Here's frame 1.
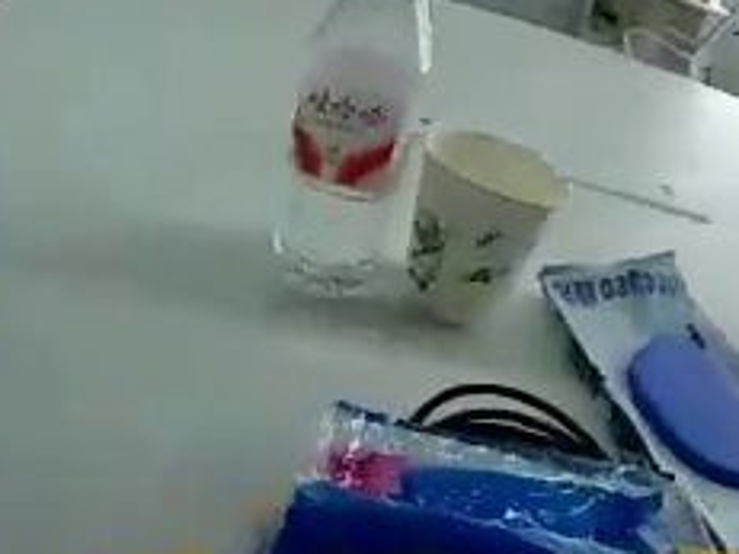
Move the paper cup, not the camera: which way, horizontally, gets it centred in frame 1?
left
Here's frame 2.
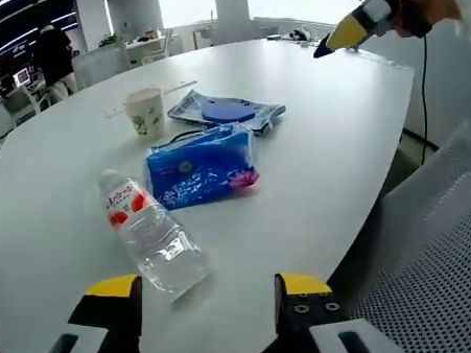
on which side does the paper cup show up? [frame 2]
left
